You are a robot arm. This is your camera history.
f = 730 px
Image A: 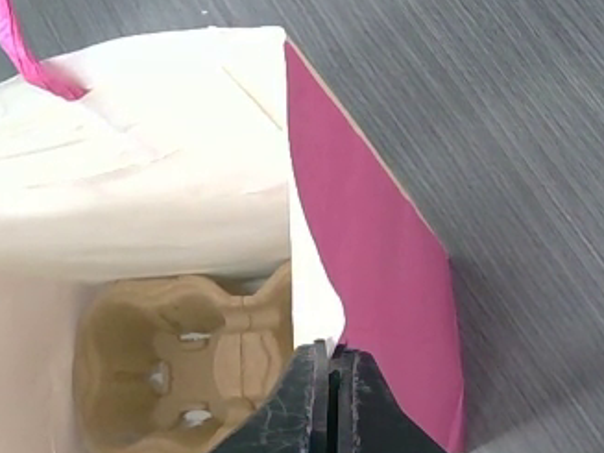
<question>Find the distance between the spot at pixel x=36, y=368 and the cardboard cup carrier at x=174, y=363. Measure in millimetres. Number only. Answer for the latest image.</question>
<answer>76</answer>
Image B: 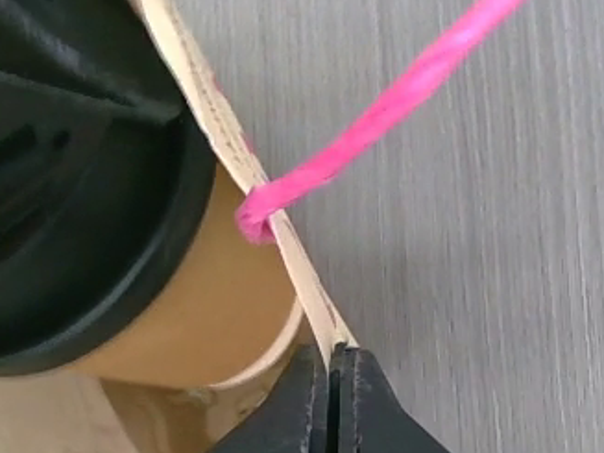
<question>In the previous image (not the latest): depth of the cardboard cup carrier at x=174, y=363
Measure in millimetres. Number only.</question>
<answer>409</answer>
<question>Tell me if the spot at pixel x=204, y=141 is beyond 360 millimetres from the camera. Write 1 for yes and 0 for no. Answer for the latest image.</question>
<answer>0</answer>
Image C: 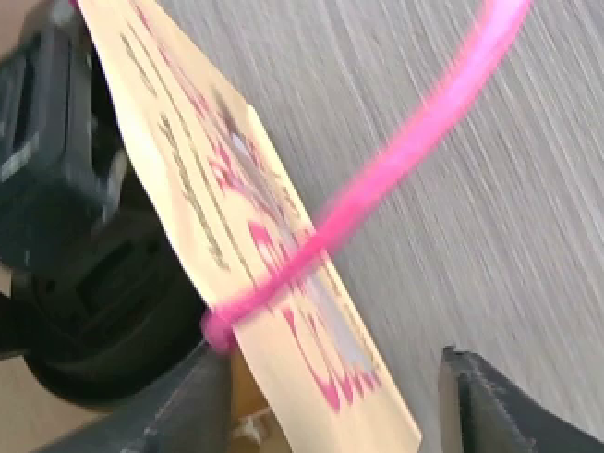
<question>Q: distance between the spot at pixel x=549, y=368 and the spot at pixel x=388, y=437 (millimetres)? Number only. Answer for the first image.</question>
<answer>301</answer>
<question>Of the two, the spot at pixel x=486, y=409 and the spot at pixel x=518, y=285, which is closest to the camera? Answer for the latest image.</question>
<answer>spot at pixel x=486, y=409</answer>
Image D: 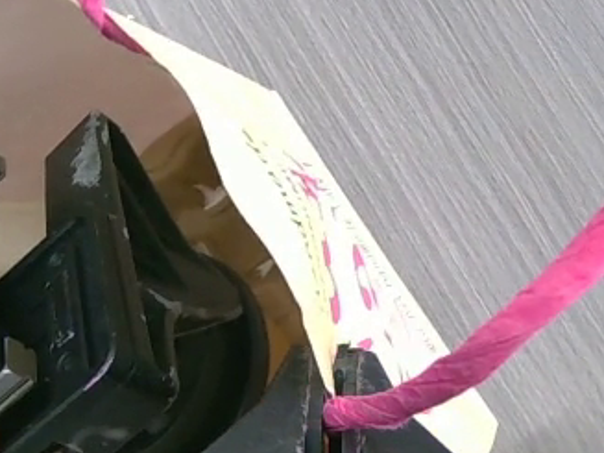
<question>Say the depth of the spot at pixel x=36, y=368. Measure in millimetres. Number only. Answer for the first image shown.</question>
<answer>361</answer>
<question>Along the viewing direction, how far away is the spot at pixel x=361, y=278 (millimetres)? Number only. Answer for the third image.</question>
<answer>418</answer>
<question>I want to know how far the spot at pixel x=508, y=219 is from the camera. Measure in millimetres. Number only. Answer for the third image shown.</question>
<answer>423</answer>
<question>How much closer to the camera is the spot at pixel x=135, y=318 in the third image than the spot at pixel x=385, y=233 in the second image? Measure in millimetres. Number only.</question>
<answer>170</answer>
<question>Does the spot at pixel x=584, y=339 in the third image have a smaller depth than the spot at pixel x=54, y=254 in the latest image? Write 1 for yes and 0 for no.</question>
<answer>0</answer>
